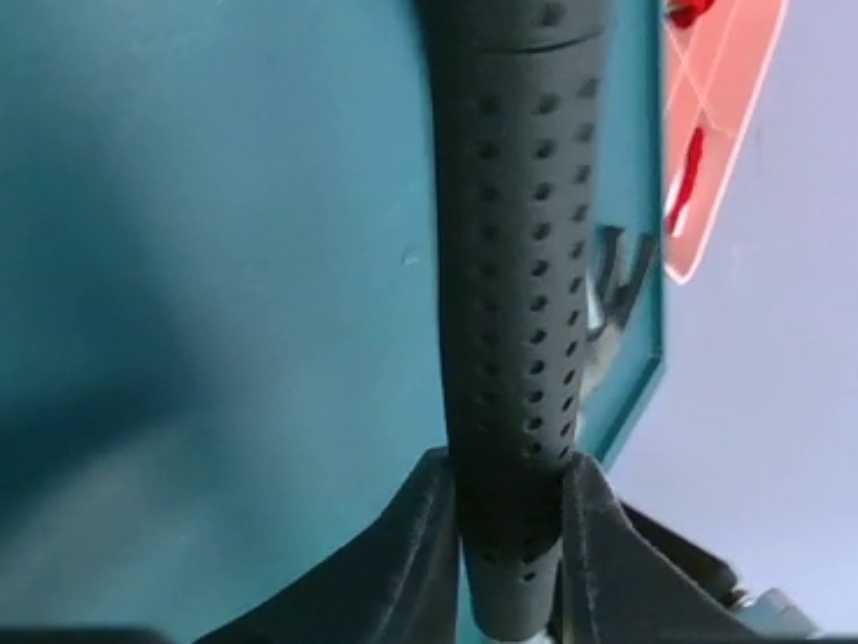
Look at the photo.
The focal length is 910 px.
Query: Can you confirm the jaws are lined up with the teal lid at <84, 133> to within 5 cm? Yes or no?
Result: No.
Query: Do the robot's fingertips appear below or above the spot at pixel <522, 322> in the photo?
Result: Below.
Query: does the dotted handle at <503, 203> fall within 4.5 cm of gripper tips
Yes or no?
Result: No.
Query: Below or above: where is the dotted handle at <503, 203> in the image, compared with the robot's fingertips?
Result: Above.
